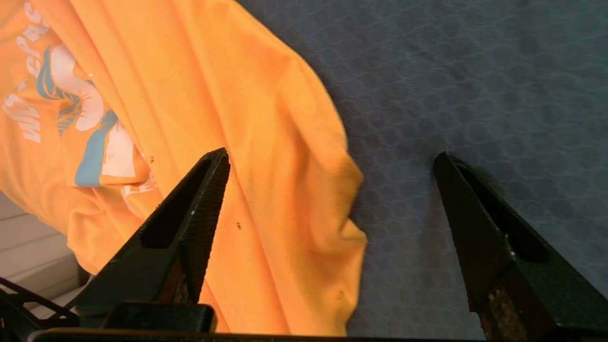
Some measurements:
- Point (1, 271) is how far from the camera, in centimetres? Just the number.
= 121.7
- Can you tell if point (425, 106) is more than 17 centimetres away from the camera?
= no
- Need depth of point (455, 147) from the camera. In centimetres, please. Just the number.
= 11.8
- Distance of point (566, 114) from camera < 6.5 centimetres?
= no
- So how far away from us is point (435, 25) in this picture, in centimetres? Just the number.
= 11.4
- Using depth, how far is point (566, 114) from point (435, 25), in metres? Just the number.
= 0.054
